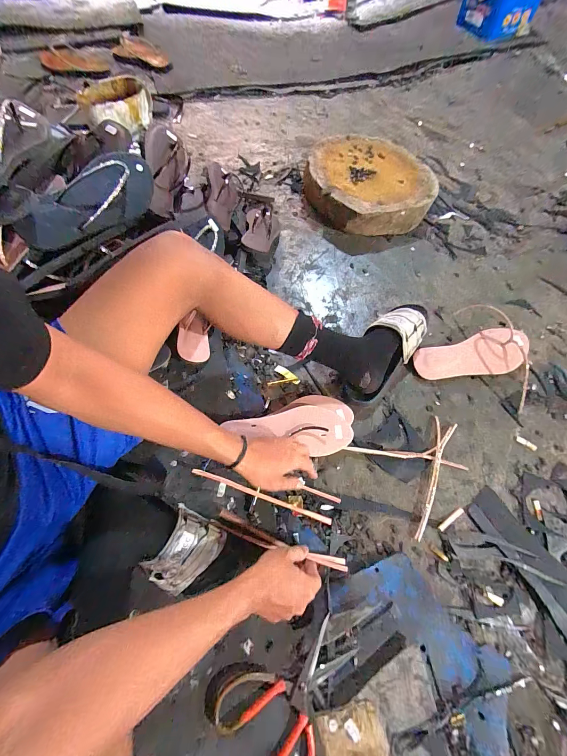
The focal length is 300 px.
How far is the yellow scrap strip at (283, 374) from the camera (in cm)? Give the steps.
Edge pixels: (267, 382), (299, 379)
True span ≈ 6.9 cm
Span in the image = sqrt((299 - 267)^2 + (382 - 379)^2) = 32 px
Distance from the camera = focal length * true span / span in the image = 300 * 6.9 / 32 = 64.7 cm
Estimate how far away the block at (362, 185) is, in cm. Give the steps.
Edge pixels: (303, 185), (439, 185)
True span ≈ 38.1 cm
Span in the image = 439 - 303 = 136 px
Distance from the camera = focal length * true span / span in the image = 300 * 38.1 / 136 = 84.0 cm
